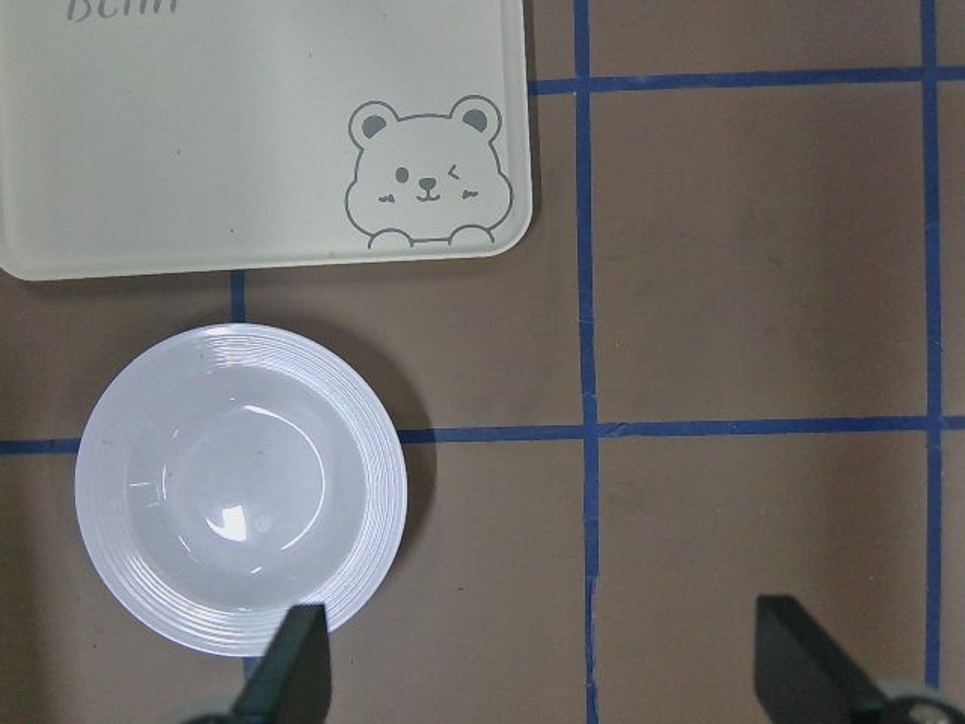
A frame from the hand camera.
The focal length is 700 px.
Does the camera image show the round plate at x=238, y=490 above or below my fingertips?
The round plate at x=238, y=490 appears above the fingertips in the camera image.
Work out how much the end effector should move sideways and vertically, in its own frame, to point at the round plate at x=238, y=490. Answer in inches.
Go 7.3 in to the left and 2.4 in down.
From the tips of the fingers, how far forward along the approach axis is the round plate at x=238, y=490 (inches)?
12.7 in along the approach axis.
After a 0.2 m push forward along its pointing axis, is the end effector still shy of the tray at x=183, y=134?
yes
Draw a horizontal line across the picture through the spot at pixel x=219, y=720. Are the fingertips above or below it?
The fingertips appear above the spot at pixel x=219, y=720 in the picture.
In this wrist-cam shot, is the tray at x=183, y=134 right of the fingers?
no
